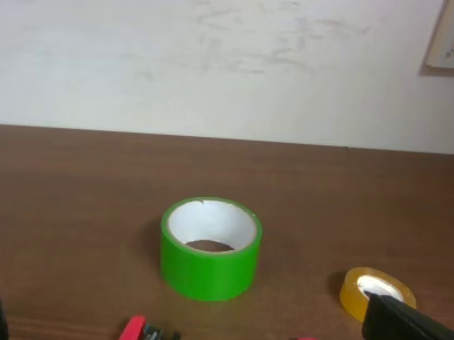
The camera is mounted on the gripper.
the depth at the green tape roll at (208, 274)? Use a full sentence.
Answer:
The green tape roll at (208, 274) has a depth from the camera of 30.3 centimetres.
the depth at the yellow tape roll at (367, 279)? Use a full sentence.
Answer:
The yellow tape roll at (367, 279) has a depth from the camera of 32.7 centimetres.
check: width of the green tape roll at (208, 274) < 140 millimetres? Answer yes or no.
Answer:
Yes.
